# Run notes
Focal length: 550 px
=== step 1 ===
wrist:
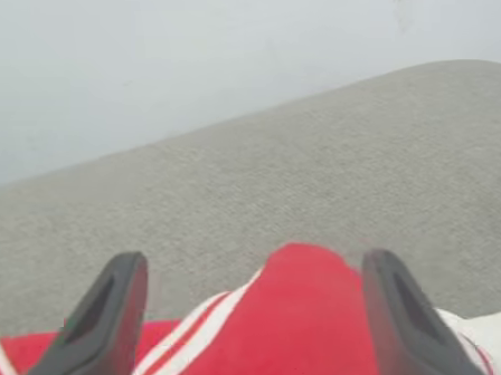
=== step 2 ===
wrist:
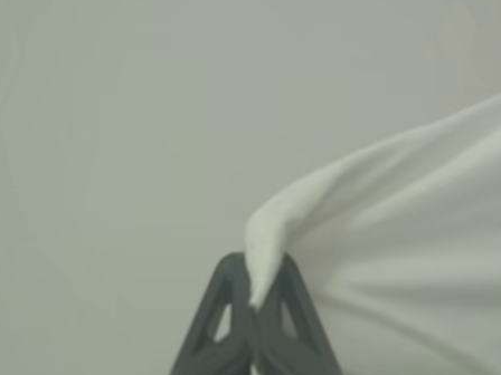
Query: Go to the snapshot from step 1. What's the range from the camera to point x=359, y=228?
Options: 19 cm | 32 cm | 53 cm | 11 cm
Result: 32 cm
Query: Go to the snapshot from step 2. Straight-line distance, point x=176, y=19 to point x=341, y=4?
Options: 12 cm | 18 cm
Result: 12 cm
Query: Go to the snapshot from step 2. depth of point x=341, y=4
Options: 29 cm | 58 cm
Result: 29 cm
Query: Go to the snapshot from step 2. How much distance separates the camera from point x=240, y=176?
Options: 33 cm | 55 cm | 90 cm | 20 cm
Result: 33 cm
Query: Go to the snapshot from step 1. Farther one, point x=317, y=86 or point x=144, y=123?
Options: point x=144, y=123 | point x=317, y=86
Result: point x=317, y=86
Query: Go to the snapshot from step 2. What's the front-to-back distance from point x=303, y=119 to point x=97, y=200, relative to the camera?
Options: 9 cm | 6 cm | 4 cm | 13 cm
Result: 9 cm
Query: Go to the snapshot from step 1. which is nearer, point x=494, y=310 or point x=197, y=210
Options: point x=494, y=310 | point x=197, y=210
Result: point x=494, y=310
